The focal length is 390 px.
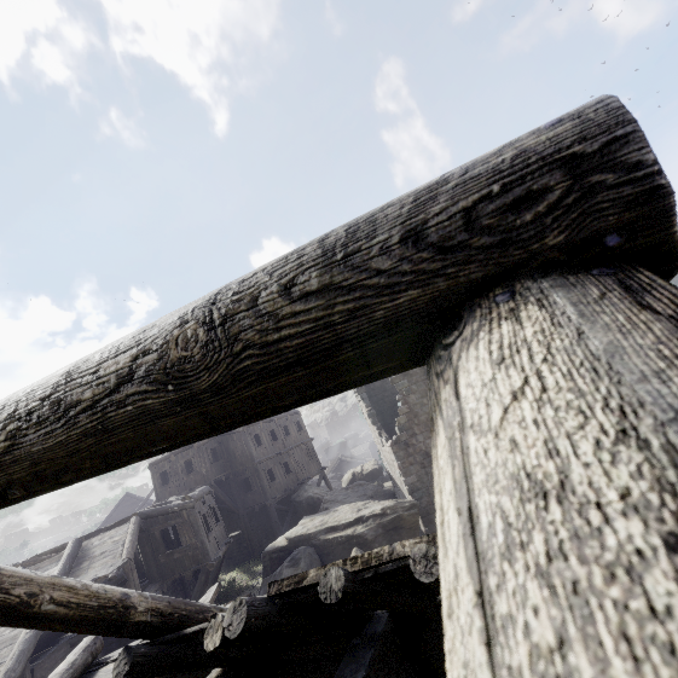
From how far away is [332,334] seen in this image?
91cm

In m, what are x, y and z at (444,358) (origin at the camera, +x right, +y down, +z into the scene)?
(0.21, 0.04, 0.78)

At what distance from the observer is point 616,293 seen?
605 mm

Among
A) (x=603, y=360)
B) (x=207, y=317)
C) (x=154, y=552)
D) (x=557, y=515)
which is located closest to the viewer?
(x=557, y=515)

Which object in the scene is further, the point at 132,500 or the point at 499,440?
the point at 132,500

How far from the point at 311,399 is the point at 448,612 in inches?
27.3

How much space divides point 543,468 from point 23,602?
495cm

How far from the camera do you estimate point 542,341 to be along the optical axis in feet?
1.84

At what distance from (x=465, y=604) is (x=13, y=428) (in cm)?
171

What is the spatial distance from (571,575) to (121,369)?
4.12 ft

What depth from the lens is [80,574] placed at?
15.3 m

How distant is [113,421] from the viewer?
4.03ft

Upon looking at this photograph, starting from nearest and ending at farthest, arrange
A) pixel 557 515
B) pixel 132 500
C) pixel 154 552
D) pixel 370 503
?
pixel 557 515 → pixel 154 552 → pixel 370 503 → pixel 132 500

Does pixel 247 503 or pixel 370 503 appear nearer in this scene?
pixel 370 503

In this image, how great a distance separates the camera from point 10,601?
11.6 ft

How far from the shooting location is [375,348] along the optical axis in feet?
3.00

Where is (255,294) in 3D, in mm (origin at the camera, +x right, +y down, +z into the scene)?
(-220, -119, 1013)

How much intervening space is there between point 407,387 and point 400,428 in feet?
7.30

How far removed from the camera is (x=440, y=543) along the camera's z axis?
0.53m

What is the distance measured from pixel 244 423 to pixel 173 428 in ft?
0.70

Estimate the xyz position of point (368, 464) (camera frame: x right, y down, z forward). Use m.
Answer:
(2.81, 12.21, 38.45)

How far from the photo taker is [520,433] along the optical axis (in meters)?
0.46

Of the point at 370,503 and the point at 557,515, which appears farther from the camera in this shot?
the point at 370,503
